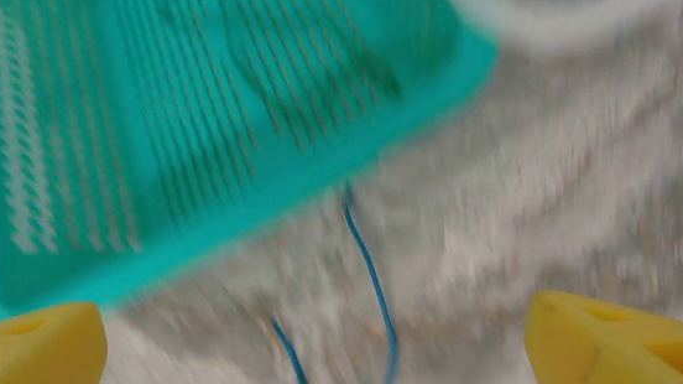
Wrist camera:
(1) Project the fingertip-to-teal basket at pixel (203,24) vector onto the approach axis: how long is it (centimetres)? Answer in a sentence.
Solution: Along the gripper's pointing direction, the teal basket lies ahead of the fingertips by 29.3 centimetres.
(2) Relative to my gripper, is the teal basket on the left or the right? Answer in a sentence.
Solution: From the hand's current position, the teal basket is to the left.
